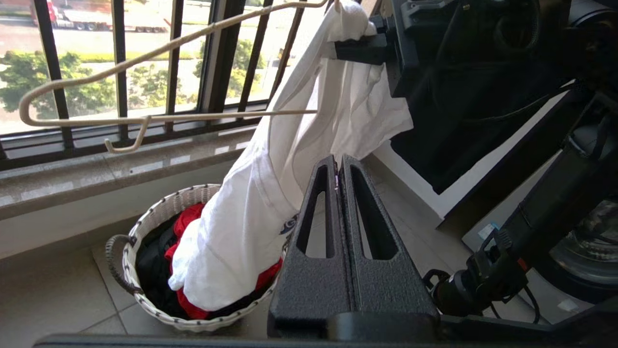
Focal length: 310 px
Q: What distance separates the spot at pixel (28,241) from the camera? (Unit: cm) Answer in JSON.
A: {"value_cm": 84.1}
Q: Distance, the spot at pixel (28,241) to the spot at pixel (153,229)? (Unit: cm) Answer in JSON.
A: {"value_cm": 36.1}
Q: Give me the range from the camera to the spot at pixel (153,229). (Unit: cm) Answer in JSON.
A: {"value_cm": 80.7}
